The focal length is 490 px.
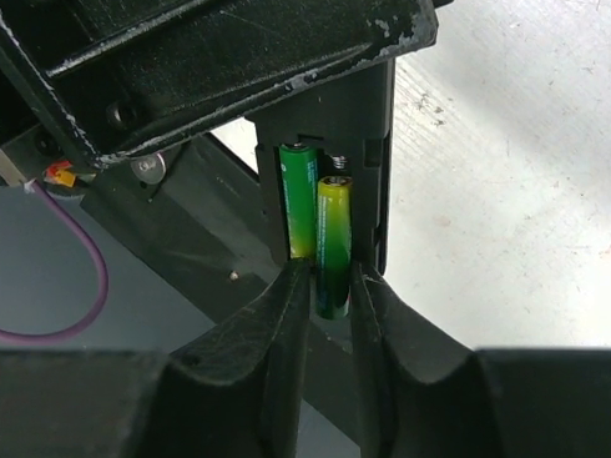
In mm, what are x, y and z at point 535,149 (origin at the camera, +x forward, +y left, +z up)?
(281, -137, 47)

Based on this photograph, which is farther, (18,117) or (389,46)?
(18,117)

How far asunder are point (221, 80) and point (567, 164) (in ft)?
0.798

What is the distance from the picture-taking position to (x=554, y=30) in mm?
252

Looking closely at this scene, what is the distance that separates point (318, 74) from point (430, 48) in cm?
20.5

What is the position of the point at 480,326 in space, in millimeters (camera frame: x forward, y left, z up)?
(345, -125, -69)

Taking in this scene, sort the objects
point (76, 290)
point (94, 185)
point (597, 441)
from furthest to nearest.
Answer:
point (76, 290)
point (94, 185)
point (597, 441)

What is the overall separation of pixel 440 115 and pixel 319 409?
27.2 cm

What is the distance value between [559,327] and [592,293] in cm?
3.4

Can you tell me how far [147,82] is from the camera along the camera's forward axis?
11.5cm

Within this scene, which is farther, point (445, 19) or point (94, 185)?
point (94, 185)

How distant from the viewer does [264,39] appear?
0.100 metres

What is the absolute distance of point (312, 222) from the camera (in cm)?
14.0

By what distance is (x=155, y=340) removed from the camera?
1.515ft

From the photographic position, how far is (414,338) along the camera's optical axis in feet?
0.275

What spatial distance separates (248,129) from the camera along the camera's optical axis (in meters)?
0.342

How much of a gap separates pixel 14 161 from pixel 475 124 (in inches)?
9.75

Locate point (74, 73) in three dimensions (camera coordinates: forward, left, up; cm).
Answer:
(10.8, 5.0, 3.4)

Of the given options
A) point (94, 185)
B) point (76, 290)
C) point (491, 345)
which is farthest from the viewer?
point (76, 290)

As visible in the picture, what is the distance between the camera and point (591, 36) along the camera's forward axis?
247 millimetres

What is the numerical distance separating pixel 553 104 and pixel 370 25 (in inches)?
8.67

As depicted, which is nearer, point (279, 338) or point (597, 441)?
point (597, 441)

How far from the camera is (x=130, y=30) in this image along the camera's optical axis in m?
0.102
